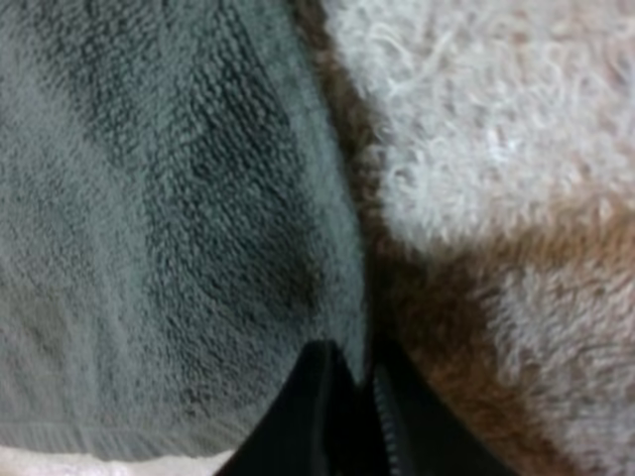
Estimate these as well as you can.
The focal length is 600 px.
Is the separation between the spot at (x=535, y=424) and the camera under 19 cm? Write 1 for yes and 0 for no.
1
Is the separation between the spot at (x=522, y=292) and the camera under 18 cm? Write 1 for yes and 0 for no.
1
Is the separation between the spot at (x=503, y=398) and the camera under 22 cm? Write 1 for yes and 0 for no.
1
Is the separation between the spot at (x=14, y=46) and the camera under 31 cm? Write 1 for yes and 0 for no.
1
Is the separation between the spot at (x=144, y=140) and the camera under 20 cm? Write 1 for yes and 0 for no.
1
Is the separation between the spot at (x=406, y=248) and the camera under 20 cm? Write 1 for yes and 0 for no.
1
